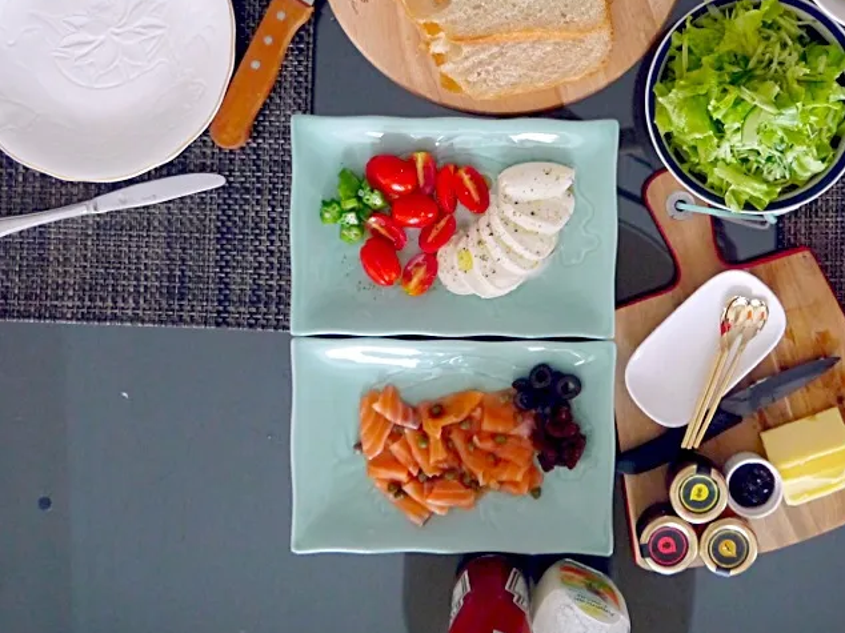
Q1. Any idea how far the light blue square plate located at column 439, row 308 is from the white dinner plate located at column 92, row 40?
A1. 32.6 cm.

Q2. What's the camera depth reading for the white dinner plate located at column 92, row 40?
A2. 79.6 cm.

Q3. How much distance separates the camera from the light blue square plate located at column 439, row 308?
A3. 82.3 cm.

